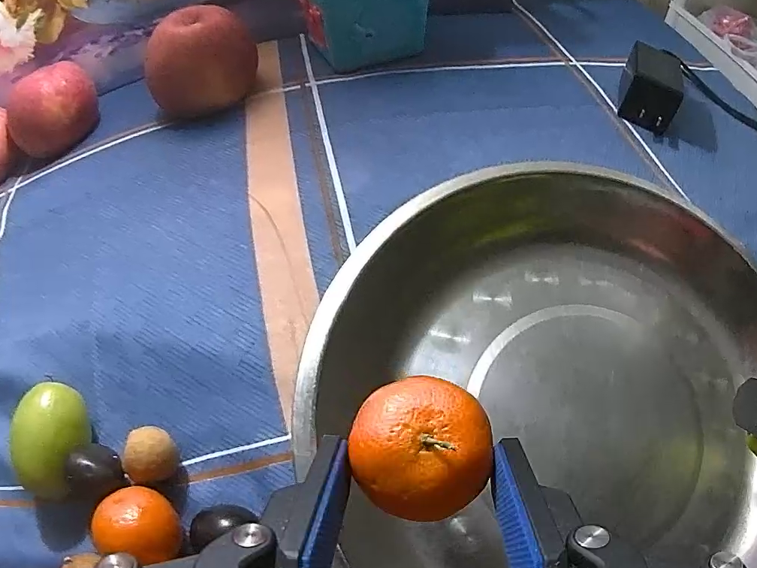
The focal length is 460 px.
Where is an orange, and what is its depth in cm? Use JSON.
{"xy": [421, 457], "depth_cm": 10.8}
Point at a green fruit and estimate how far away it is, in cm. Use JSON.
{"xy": [50, 423], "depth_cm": 14.3}
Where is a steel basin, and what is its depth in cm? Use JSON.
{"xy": [601, 315], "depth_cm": 20.8}
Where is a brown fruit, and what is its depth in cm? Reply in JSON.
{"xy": [150, 454], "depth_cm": 15.3}
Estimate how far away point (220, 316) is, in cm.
19.5
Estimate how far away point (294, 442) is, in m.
0.145
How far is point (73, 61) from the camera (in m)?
0.253
